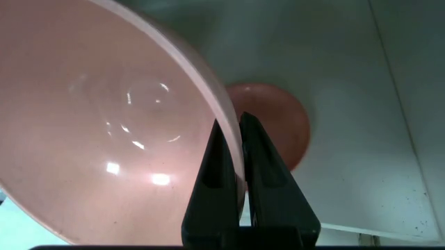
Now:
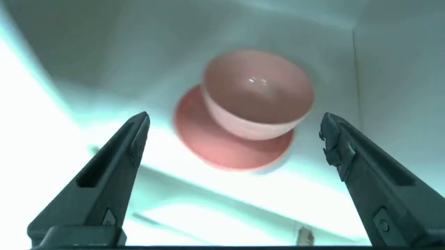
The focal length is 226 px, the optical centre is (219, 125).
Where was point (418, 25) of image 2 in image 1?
out of view
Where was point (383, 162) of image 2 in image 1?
on the gripper
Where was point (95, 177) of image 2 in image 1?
on the gripper
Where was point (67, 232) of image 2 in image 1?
on the gripper
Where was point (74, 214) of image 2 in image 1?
on the gripper
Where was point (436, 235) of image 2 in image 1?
on the gripper
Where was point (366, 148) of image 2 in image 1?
on the gripper
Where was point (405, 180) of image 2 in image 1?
on the gripper
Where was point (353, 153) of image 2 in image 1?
on the gripper
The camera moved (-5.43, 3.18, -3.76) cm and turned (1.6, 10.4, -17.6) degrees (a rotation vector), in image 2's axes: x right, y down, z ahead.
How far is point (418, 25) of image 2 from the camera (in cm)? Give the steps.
In image 1: out of view, so can't triangulate
Depth by eye ≈ 27.2 cm
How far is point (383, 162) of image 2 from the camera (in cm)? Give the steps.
In image 1: it moves with the camera, so can't triangulate
Depth by eye ≈ 8.8 cm
